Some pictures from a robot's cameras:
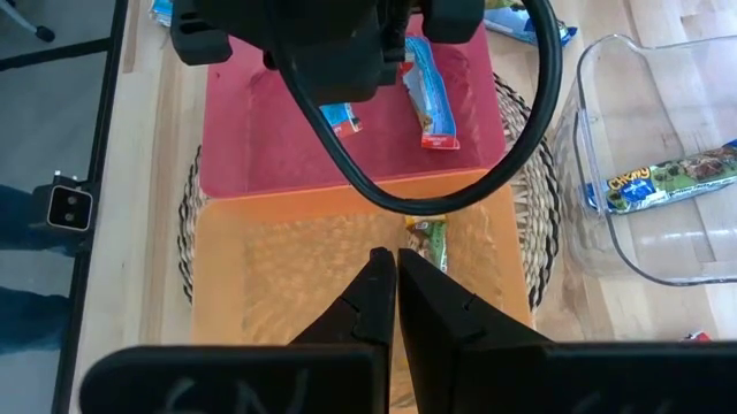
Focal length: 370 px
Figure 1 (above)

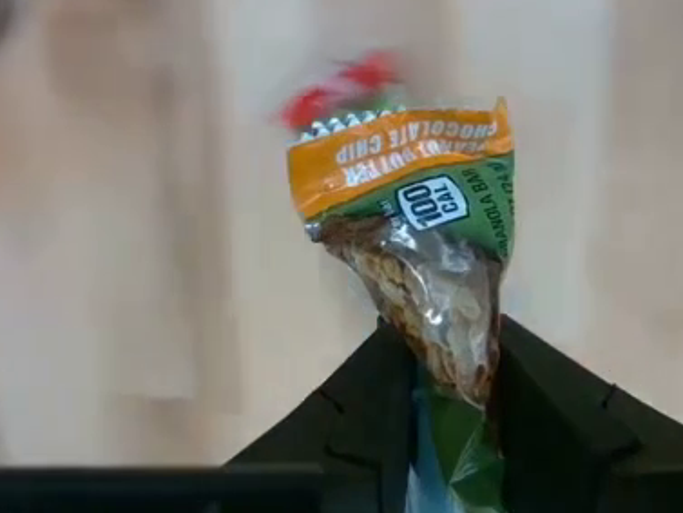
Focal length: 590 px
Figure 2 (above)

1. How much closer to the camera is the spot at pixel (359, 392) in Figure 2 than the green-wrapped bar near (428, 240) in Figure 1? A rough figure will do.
243 millimeters
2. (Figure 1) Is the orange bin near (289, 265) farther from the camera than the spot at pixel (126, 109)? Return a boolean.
false
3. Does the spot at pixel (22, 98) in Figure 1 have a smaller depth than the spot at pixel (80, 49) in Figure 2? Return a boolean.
false
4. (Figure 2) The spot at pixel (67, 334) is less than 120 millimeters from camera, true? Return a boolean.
false
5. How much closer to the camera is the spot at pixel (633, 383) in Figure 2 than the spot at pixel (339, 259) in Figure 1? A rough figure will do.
157 millimeters
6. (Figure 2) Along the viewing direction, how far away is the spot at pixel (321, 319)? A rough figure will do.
209 millimeters
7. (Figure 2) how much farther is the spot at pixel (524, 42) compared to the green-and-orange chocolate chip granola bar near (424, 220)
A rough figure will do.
85 millimeters
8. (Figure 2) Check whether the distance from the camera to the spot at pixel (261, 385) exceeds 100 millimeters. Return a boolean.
true
